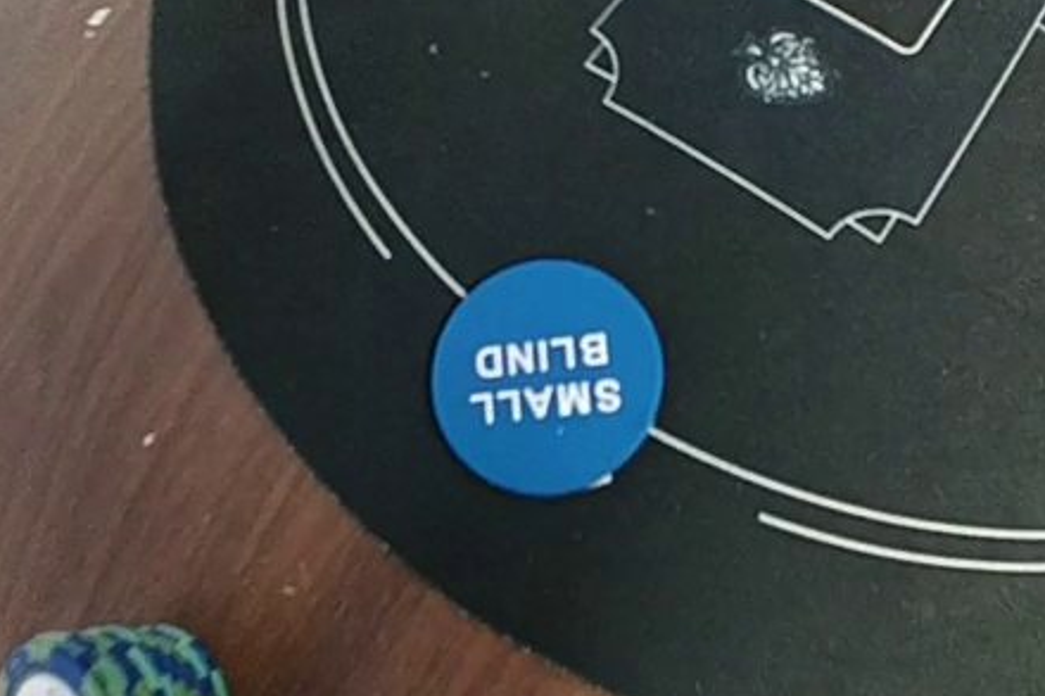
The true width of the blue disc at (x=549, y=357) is 4.8 centimetres.
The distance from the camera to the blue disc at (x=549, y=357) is 16.2 centimetres.
